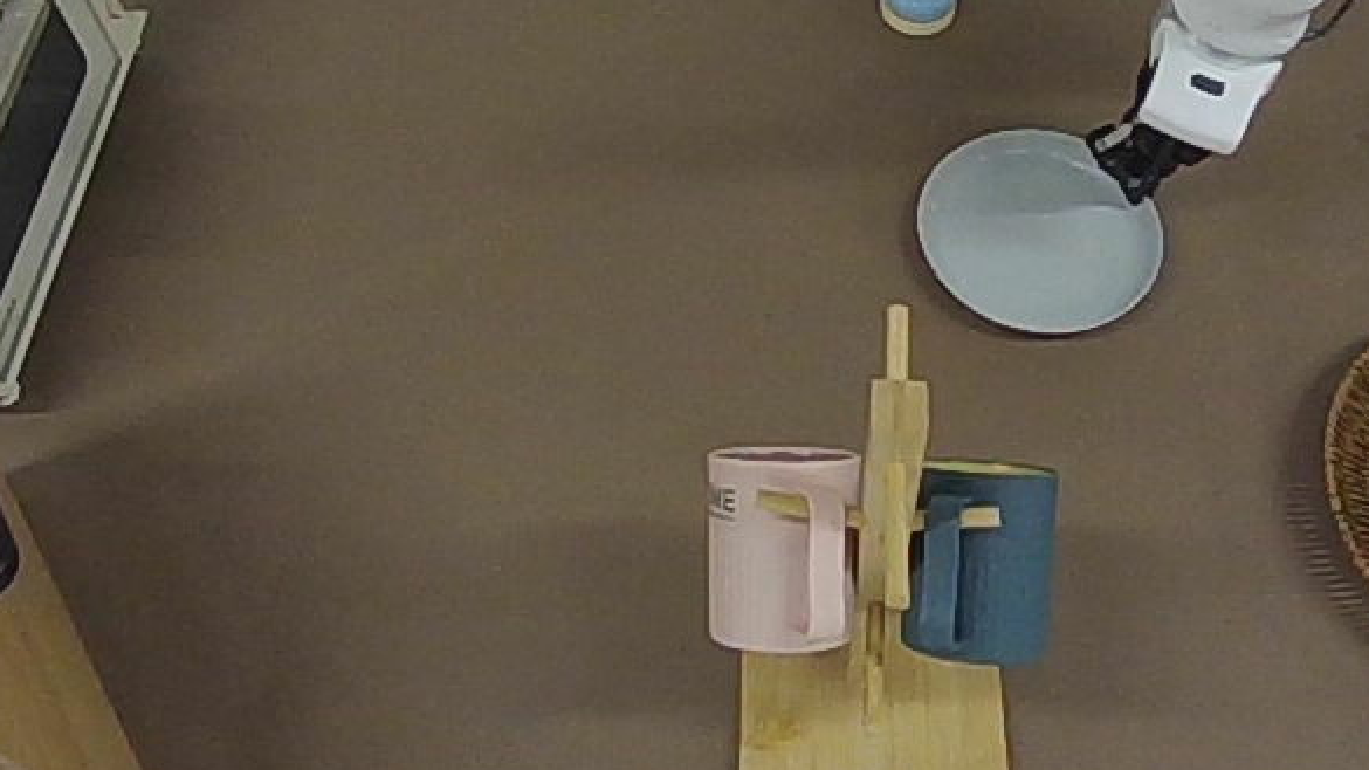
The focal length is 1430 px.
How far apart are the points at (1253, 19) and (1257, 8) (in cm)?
1.4
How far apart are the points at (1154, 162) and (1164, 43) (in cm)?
14.4
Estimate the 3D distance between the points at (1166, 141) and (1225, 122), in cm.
11.7
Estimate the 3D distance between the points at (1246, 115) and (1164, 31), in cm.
7.5
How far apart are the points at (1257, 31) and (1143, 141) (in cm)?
15.1
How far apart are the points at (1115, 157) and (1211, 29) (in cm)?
15.0
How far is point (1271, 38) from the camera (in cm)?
88.5
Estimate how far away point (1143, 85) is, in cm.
98.6
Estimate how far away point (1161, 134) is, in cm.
101.4
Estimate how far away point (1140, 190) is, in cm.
108.9
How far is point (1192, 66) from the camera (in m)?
0.906
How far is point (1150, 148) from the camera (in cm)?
102.8
